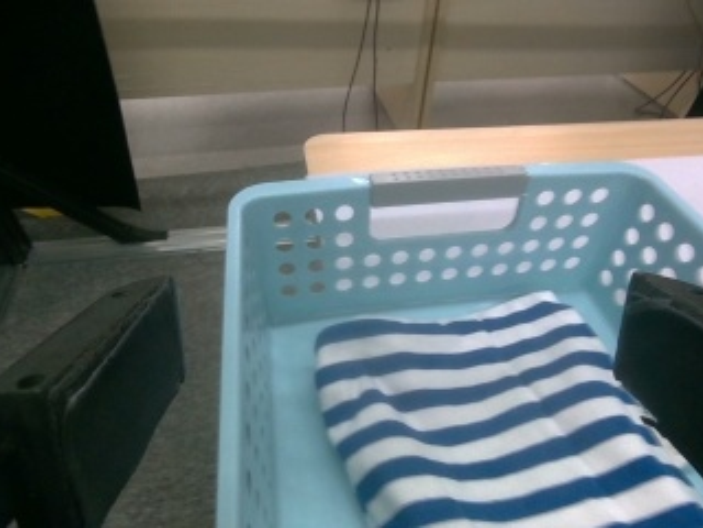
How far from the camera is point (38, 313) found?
1.097 m

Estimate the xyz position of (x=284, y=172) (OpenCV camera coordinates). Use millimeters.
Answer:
(-209, -285, 1494)

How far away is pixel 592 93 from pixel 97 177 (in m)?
1.914

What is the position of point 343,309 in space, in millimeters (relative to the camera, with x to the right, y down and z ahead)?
(-4, 26, 272)

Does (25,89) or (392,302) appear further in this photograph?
(25,89)

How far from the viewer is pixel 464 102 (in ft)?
6.184

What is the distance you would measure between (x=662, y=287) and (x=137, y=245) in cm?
131.5

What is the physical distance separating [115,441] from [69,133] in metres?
1.169

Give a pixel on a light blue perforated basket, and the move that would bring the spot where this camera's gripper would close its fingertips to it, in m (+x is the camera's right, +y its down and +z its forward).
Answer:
(447, 188), offset (0.037, -0.045, 0.121)

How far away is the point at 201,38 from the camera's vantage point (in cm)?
125.6

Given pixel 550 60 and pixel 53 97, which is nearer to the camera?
pixel 53 97

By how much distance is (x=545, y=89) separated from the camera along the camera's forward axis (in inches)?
79.15

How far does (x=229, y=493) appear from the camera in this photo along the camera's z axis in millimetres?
125

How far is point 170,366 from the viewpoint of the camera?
0.294ft

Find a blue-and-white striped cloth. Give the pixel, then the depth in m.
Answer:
(480,405), 0.217 m

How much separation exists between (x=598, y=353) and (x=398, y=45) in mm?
1333

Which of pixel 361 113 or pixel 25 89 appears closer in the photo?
pixel 25 89

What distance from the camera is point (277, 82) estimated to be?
137.7cm

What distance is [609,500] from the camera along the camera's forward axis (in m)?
0.178
